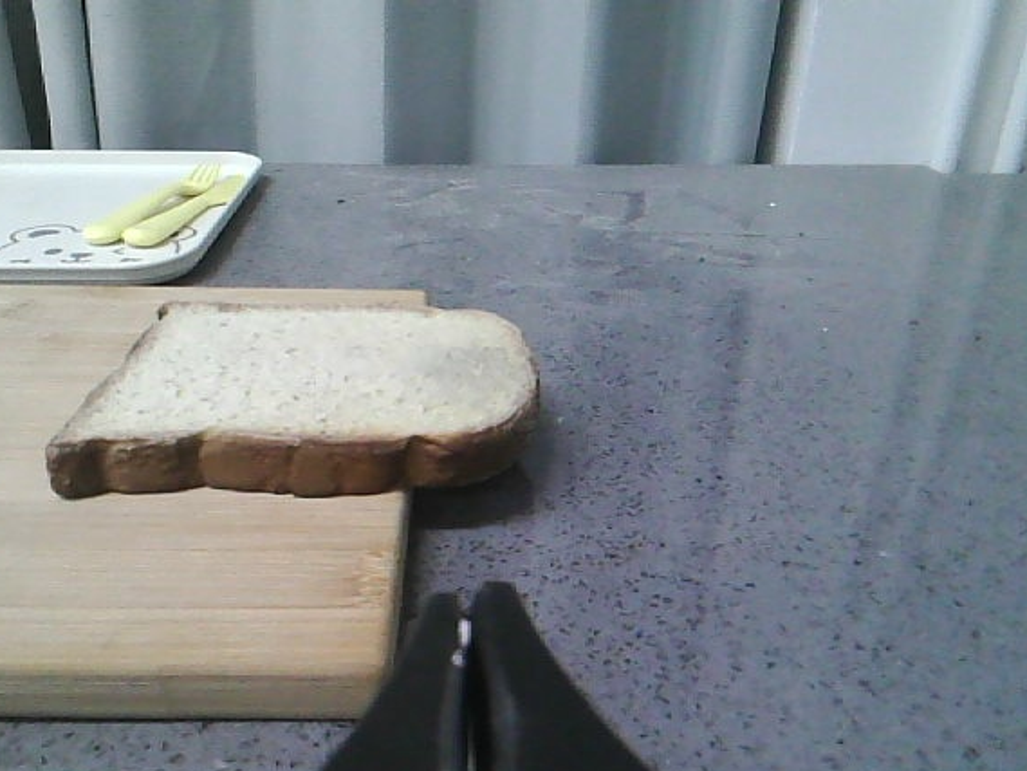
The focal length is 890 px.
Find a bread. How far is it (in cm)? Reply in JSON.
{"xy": [295, 398], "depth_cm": 27.5}
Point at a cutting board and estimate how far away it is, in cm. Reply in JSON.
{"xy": [109, 578], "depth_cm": 22.4}
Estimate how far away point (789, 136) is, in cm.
70.6
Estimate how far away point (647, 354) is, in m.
0.386
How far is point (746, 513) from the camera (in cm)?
27.8
